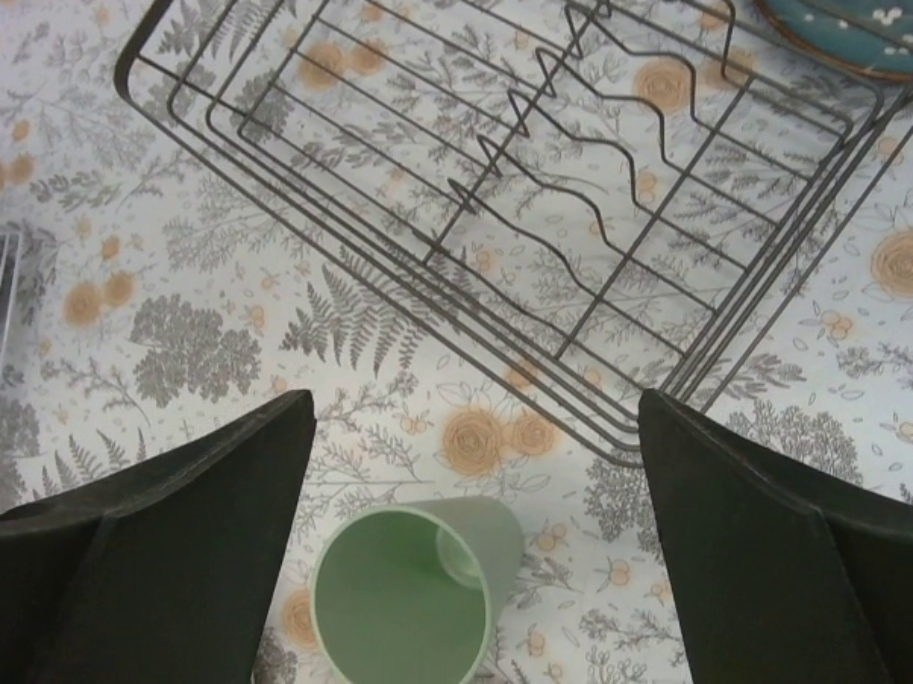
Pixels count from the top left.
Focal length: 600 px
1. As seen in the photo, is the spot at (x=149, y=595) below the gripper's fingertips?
yes
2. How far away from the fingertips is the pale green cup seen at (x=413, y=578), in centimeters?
23
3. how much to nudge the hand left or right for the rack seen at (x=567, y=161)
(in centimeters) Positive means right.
6
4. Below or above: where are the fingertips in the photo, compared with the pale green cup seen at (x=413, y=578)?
above
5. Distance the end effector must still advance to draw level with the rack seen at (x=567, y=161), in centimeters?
26
